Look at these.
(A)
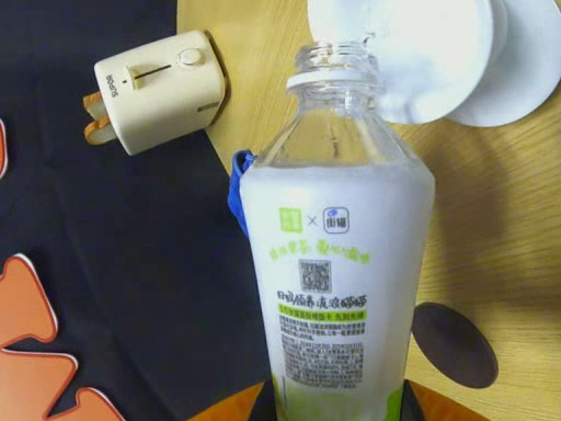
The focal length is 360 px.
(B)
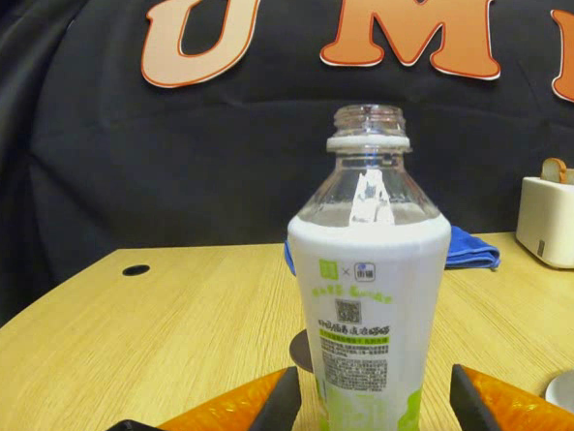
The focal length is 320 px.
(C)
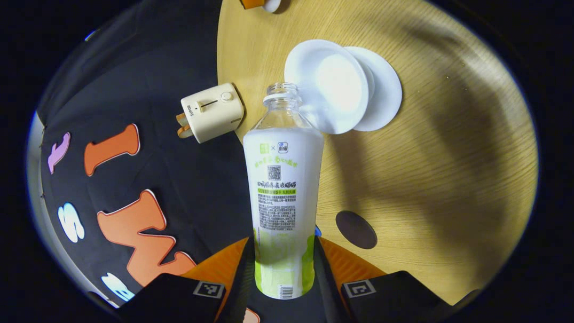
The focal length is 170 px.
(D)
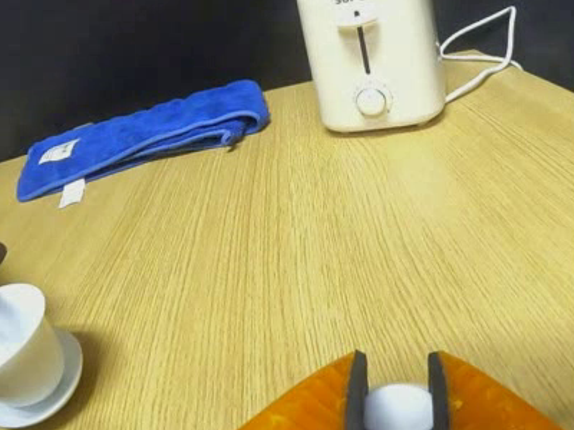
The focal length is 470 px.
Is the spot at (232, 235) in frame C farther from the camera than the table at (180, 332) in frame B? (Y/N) Y.
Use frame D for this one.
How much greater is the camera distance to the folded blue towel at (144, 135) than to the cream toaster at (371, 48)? 156 millimetres.
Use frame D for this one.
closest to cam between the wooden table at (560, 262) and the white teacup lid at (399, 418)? The white teacup lid.
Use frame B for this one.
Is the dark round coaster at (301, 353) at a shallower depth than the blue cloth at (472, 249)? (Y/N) Y.
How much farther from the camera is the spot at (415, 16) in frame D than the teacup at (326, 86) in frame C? 235 millimetres.
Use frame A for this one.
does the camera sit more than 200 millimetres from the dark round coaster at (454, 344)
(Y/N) Y.
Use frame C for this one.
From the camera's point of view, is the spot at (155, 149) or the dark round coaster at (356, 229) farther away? The spot at (155, 149).
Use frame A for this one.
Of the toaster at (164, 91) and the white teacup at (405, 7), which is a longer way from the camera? The toaster.
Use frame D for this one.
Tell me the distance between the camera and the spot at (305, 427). 110 millimetres.
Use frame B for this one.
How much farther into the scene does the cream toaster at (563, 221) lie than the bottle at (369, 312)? 275 millimetres.
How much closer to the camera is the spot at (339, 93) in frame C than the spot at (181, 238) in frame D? 223 millimetres.
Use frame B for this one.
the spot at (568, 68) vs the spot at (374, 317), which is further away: The spot at (568, 68).
